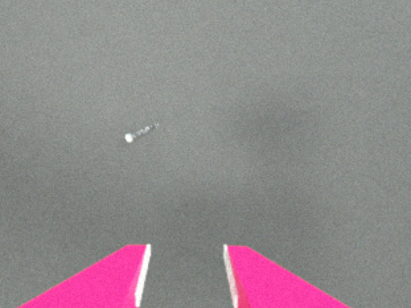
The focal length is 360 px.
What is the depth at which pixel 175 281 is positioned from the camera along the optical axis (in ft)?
0.833

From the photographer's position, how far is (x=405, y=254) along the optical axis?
0.258 m

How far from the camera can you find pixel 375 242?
0.255 metres

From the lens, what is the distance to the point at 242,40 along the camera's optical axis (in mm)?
224

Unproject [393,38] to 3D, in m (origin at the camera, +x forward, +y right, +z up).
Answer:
(0.228, 0.113, 0.069)

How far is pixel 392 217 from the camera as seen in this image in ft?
0.826

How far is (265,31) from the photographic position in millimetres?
223

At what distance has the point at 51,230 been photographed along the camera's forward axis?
0.242m

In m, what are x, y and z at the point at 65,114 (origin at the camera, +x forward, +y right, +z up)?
(0.227, -0.090, 0.025)

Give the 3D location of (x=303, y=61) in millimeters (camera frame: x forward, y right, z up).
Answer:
(228, 59, 57)

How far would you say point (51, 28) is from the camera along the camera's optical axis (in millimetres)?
216

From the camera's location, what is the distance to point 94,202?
240 millimetres
